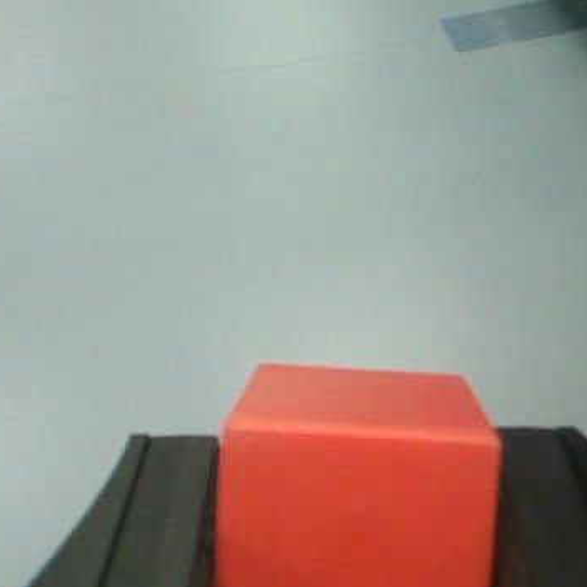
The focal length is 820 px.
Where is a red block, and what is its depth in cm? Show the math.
Position in the image: (361, 476)
Endpoints: (218, 524), (493, 540)
Apparent span = √((493 − 218)² + (540 − 524)²) = 275 px
Physical span ≈ 3.6 cm
Depth = focal length × physical span ÷ apparent span = 820 × 3.6 ÷ 275 = 10.7 cm
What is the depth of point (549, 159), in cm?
155.4
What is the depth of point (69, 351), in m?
1.41
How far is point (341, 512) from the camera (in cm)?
10.6
